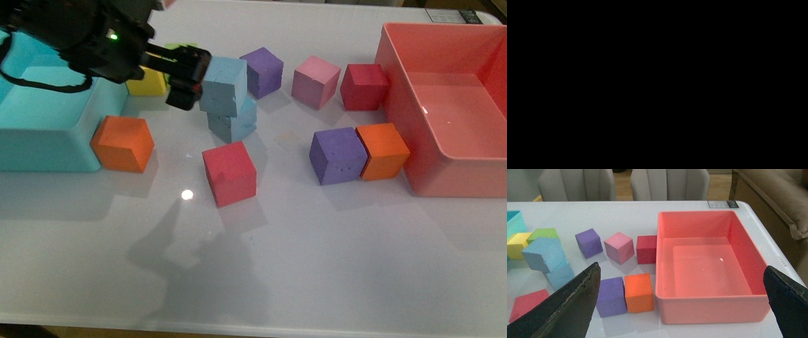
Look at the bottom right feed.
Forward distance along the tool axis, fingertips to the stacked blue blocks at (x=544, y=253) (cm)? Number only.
27.3
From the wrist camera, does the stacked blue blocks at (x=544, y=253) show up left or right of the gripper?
left
